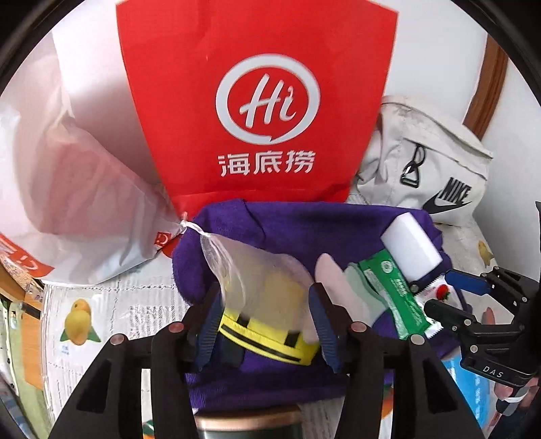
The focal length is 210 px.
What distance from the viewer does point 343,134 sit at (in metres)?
0.177

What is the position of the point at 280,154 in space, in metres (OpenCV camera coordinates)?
(0.013, -0.078, 0.191)

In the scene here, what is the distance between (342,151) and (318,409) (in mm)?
266

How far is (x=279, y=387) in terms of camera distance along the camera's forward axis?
143 millimetres

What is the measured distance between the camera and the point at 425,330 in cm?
18.2

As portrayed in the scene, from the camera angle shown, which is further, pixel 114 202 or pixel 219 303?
pixel 114 202

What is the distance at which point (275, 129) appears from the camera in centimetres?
16.6

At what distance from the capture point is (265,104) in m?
0.144

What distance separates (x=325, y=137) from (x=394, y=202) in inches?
6.46

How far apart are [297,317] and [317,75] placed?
20.0 centimetres

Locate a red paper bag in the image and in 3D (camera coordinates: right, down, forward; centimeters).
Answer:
[257,101], at (-0.8, -10.7, 14.1)

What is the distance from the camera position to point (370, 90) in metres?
0.137

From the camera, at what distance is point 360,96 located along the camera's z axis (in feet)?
0.467

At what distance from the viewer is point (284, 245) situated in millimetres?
247

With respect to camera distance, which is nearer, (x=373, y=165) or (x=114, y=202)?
(x=114, y=202)

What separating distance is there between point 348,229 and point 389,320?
0.130 m

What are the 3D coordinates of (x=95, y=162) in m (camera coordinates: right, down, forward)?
(-0.158, -0.067, 0.133)

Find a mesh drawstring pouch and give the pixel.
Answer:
(250, 269)
